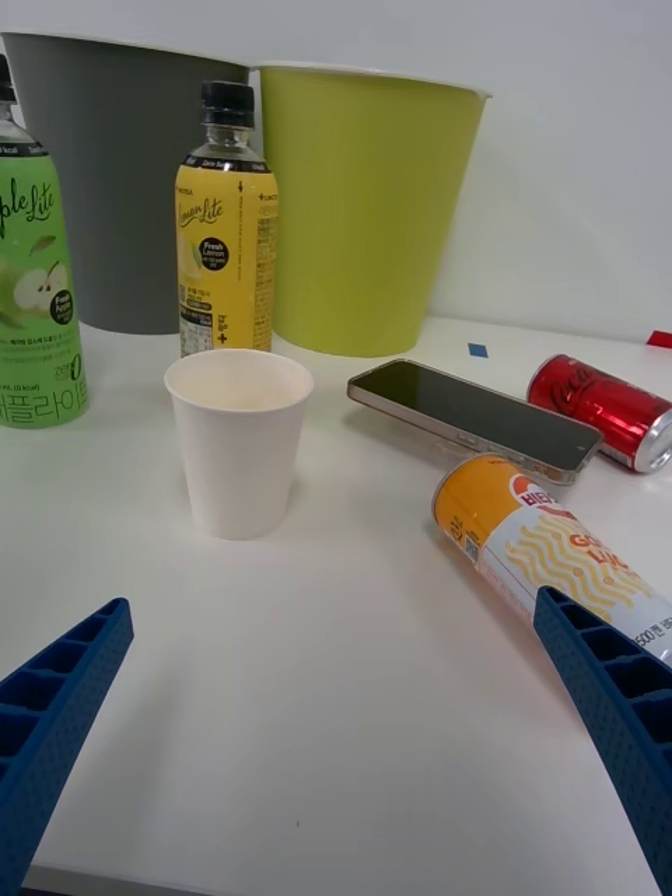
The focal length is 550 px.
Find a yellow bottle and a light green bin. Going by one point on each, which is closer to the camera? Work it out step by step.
Yellow bottle: pixel (224, 206), depth ≈ 31.9 cm
Light green bin: pixel (370, 191), depth ≈ 44.3 cm
Compare the depths: 31.9 < 44.3
Closer to the camera: yellow bottle
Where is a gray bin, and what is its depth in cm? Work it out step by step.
Position in the image: (118, 137)
Edge pixels: (85, 322), (126, 45)
Size in the image = sqrt((126 - 85)^2 + (322 - 45)^2) = 280 px
Physical size ≈ 23.3 cm
Distance = focal length * physical size / size in the image = 550 * 23.3 / 280 = 45.8 cm
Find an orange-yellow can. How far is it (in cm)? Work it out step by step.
Position in the image: (507, 527)
Edge pixels: (521, 611), (590, 534)
Size in the image = sqrt((590 - 521)^2 + (611 - 534)^2) = 103 px
Physical size ≈ 4.5 cm
Distance = focal length * physical size / size in the image = 550 * 4.5 / 103 = 24.0 cm
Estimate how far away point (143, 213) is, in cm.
45.4
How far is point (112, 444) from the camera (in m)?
0.355
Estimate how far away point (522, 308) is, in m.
0.661
